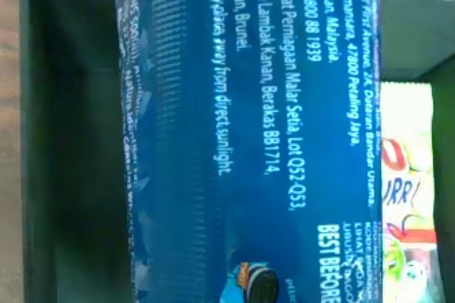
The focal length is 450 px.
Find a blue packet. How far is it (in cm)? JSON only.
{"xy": [249, 10], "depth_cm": 6.2}
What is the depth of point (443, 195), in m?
0.228
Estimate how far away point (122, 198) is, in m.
0.193
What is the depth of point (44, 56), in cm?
16.0
